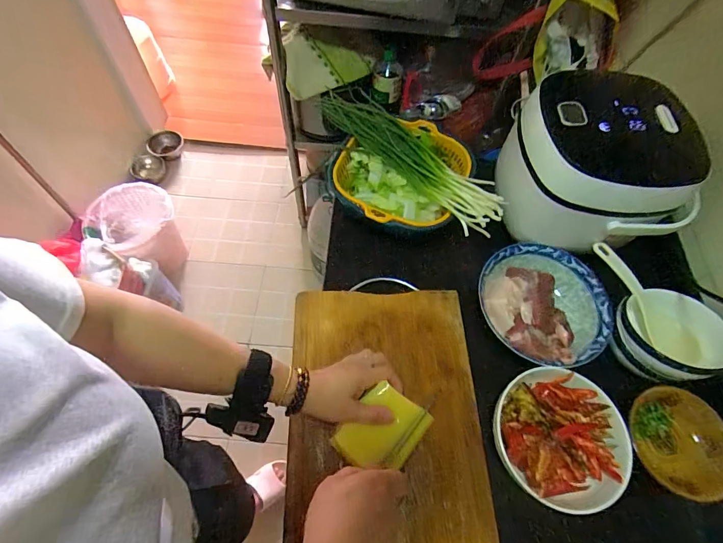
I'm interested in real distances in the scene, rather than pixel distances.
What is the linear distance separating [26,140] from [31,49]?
1.120 feet

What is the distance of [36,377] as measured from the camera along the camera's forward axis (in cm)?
20.0

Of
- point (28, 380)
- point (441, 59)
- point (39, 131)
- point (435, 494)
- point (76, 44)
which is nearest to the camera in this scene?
point (28, 380)

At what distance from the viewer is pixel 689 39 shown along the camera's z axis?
629 millimetres

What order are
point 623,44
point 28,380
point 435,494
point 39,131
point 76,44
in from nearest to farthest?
point 28,380 < point 435,494 < point 623,44 < point 76,44 < point 39,131

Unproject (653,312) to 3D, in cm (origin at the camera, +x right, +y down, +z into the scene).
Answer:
(40.0, 5.6, 51.9)

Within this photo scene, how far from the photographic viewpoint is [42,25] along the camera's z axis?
1.298m

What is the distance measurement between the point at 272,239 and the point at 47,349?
129.4 centimetres

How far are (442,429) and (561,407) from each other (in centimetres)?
14.8

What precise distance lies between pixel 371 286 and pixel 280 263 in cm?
91.1

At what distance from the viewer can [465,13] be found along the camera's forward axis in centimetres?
79.5

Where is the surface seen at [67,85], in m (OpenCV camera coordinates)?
(-1.115, -0.703, 1.439)

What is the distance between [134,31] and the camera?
1.596 meters

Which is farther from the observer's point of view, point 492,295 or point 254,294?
point 254,294

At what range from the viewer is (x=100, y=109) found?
1.507m

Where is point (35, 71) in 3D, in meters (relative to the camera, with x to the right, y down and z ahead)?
(-1.198, -0.735, 1.394)

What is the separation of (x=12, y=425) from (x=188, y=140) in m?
1.713

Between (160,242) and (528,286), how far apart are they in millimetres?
1143

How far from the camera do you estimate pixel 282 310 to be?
135.4cm

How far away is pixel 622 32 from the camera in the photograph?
736 millimetres

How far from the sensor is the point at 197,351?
1.222 feet

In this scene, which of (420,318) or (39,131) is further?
(39,131)
